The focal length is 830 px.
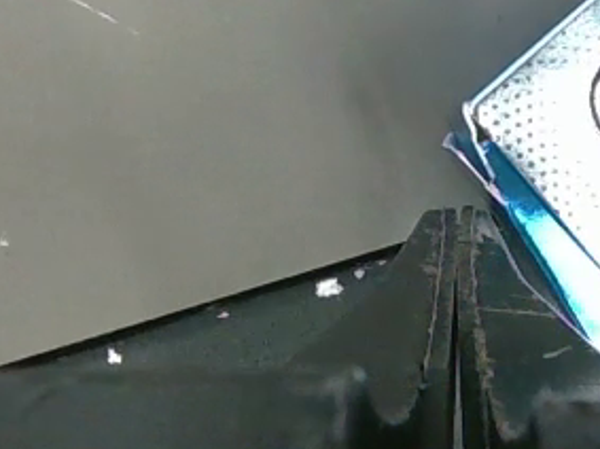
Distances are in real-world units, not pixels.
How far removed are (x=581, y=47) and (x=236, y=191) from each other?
76 millimetres

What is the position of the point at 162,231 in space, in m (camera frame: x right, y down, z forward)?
(-0.027, 0.001, 0.173)

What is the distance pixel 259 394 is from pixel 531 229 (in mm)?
103

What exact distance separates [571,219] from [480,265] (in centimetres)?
2.4

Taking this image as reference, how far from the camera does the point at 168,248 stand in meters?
0.17

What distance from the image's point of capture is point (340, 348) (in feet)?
0.29

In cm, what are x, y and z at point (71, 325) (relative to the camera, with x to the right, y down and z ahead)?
(-4.4, 1.9, 17.7)

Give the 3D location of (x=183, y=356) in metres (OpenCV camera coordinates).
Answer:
(-0.022, 0.026, 0.177)

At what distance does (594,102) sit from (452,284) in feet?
0.14

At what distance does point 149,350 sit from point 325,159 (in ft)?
0.17

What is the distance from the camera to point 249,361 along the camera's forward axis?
0.18 meters

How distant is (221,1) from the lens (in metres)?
0.17

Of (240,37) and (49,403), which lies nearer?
(49,403)

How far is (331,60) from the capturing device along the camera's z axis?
0.547 feet

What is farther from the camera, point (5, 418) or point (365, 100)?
point (365, 100)

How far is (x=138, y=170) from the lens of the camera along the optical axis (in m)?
0.17

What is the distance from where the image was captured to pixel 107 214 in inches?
6.82

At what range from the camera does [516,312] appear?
0.317 feet

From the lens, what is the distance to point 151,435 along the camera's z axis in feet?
0.12

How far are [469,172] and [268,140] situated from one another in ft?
0.14

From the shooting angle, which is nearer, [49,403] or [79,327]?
[49,403]
